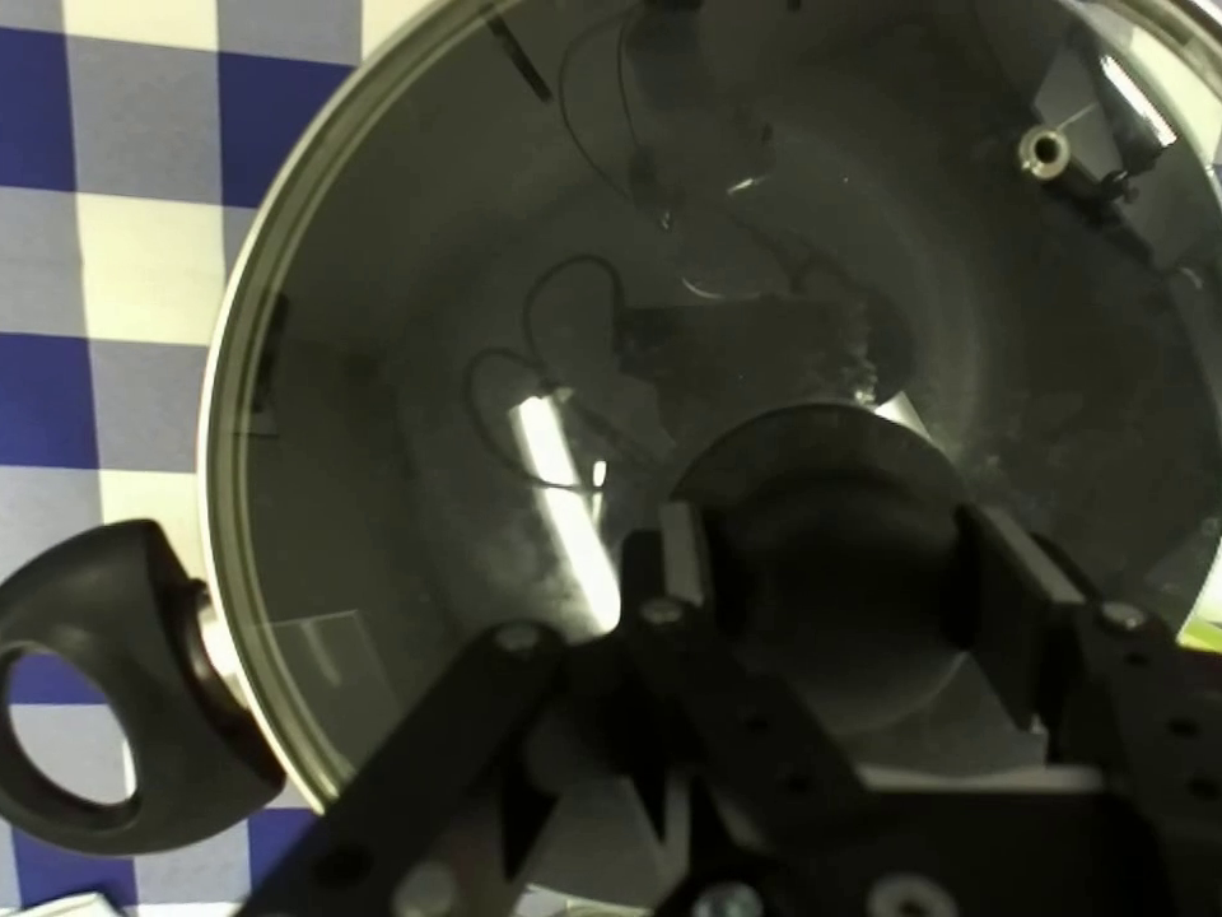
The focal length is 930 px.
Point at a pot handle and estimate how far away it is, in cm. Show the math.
Position in the image: (97, 606)
Opposite edges: (33, 561), (156, 851)
Span in pixels = sqrt((156 - 33)^2 + (851 - 561)^2) = 315 px
True span ≈ 7.6 cm
Distance from the camera = focal length * true span / span in pixels = 930 * 7.6 / 315 = 22.4 cm
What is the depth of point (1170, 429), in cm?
19.9
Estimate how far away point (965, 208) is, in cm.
19.0
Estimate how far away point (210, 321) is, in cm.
28.8
